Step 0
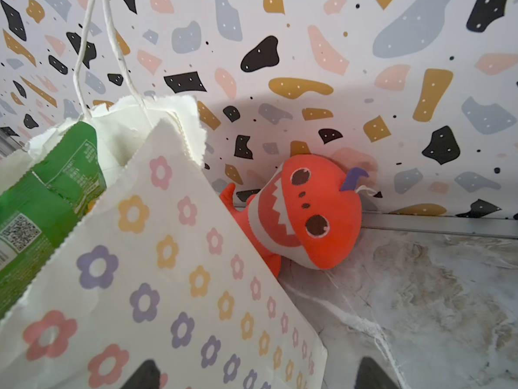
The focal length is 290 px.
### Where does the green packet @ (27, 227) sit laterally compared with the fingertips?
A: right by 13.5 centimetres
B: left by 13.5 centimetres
B

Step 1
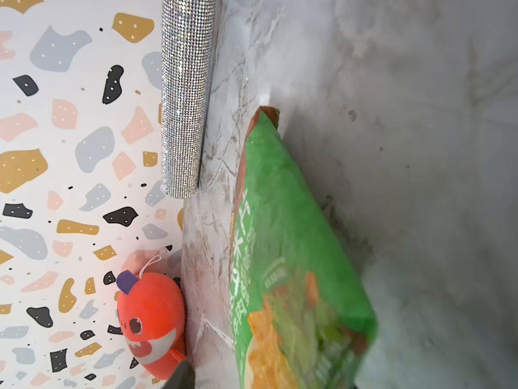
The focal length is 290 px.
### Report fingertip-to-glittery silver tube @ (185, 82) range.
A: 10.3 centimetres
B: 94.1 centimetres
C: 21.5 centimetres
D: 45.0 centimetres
C

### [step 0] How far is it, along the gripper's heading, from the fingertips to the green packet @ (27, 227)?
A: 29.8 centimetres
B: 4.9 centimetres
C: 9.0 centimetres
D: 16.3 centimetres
C

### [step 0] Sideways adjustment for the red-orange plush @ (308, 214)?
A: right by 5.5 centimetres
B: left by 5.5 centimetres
A

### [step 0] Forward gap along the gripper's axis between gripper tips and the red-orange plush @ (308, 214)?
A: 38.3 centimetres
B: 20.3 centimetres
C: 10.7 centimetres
B

